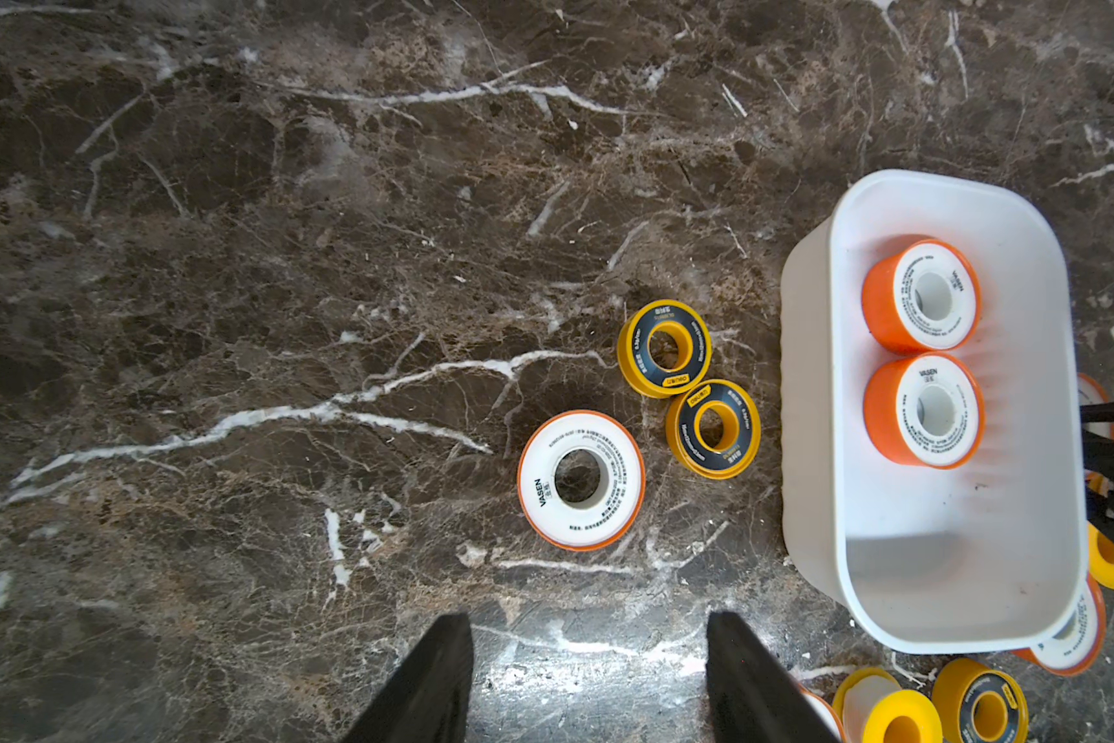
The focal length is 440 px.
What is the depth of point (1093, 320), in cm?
35.0
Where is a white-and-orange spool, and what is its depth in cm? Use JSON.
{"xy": [921, 289], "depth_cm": 30.0}
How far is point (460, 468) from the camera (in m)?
0.251
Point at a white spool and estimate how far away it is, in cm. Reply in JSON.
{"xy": [588, 524], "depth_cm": 23.9}
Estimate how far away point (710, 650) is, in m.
0.093
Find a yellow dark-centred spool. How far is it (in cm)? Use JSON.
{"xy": [976, 696], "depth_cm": 28.1}
